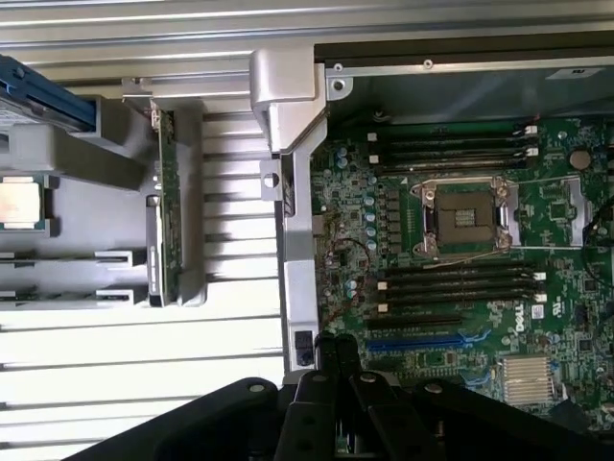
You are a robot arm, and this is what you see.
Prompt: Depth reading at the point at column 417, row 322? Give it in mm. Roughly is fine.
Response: 359 millimeters

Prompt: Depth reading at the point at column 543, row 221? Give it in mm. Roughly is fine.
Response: 360 millimeters

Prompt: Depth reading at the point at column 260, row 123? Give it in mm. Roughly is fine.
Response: 238 millimeters

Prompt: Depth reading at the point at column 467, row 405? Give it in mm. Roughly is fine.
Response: 93 millimeters

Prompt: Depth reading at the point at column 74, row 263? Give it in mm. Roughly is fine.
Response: 368 millimeters

